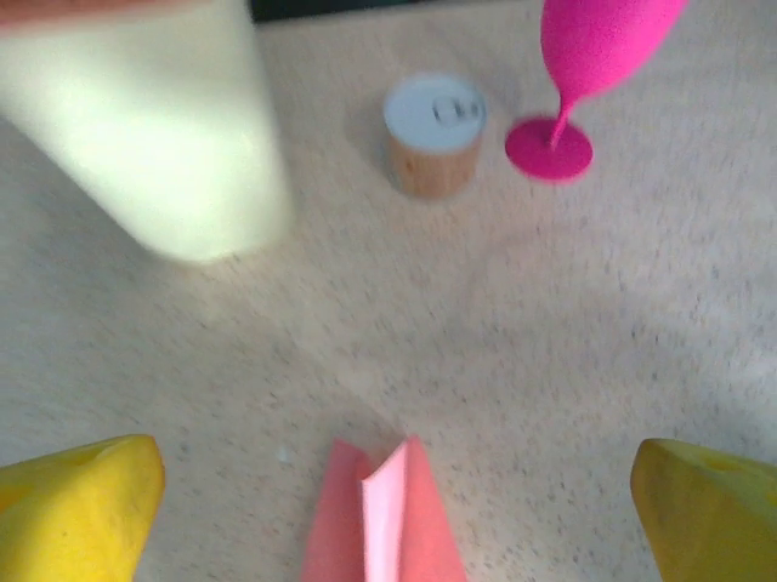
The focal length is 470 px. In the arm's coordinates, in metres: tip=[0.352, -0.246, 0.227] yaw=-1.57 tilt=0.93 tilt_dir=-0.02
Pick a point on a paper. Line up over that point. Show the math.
Paper: pixel (381, 530)
Spot straight below the gripper: (388, 501)
Offset right in the picture ≈ -0.004 m
Offset up in the picture ≈ -0.015 m
Picture right, in the arm's axes = (cos(yaw), sin(yaw)) = (cos(-1.57), sin(-1.57)) = (0.001, -1.000)
Picture up, in the arm's axes = (-sin(yaw), cos(yaw)) = (1.000, 0.001)
Move = offset right × picture right + offset up × picture up = -0.004 × (0.001, -1.000) + (-0.015) × (1.000, 0.001) = (-0.015, 0.004) m
New position = tip + move = (0.352, -0.246) + (-0.015, 0.004) = (0.337, -0.242) m
Length of the move = √((-0.015)² + 0.004²) = 0.016 m
Lined up before the move (within 0.02 m)? 0.016 < 0.02, so yes
